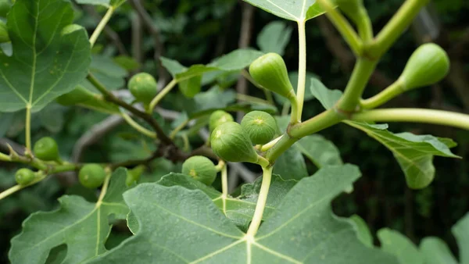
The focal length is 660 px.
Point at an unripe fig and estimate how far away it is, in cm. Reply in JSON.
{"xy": [425, 67], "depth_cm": 34.4}
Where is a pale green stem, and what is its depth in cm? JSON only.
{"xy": [300, 73], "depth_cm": 42.7}
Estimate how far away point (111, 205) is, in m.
0.51
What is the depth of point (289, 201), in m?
0.38
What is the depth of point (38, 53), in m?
0.50
